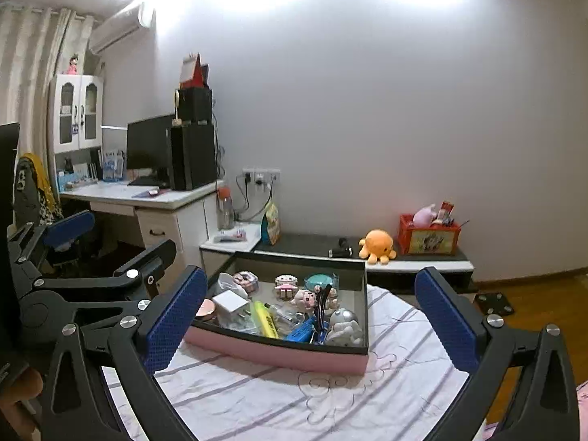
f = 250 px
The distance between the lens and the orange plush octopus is 1.178 metres.
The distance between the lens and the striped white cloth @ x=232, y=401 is 0.222 metres.
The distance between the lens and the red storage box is 1.197 metres.
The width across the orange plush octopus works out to 0.154 metres.
